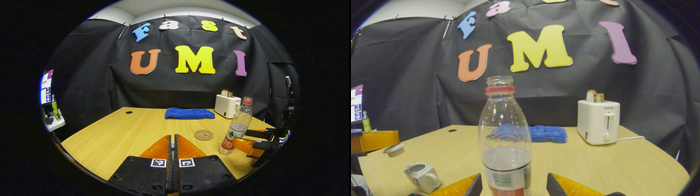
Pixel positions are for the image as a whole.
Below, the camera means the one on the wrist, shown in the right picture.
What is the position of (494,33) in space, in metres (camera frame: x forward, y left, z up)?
(0.839, 0.211, 0.567)

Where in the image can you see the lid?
[394,149]

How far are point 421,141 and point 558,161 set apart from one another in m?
0.654

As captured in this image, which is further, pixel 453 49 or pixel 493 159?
pixel 453 49

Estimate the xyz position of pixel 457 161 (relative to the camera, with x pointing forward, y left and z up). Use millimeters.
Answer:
(299, 201, -208)

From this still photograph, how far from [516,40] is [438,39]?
1.059 m

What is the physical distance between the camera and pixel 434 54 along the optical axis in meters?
1.042

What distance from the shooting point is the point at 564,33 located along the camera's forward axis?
625 mm

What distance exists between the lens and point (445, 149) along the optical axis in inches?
15.28

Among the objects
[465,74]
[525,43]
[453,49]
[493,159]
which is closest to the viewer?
[493,159]

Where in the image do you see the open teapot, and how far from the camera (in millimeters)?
(422, 176), 131 millimeters

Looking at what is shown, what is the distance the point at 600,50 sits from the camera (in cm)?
54.0

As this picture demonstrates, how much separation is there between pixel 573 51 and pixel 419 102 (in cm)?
122.4

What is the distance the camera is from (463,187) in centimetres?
8.4

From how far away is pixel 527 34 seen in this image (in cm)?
71.4

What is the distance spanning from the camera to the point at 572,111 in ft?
2.046

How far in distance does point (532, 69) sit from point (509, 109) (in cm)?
59.7

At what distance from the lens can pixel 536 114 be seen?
2.245 ft

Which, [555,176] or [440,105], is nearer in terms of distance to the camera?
[555,176]
